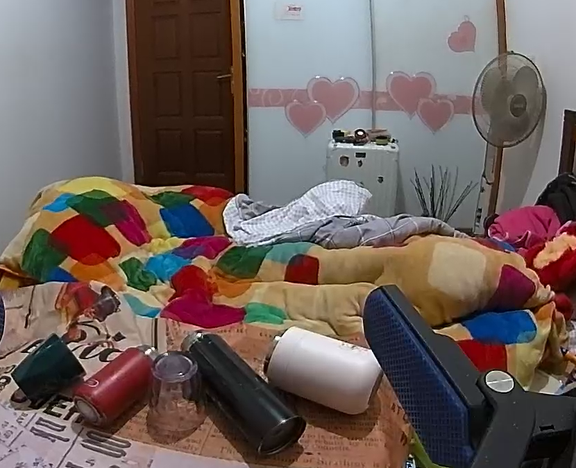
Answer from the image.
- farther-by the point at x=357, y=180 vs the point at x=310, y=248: 3.3 feet
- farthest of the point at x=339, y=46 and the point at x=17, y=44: the point at x=339, y=46
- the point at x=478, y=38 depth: 6.8 feet
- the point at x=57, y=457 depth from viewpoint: 1.3 feet
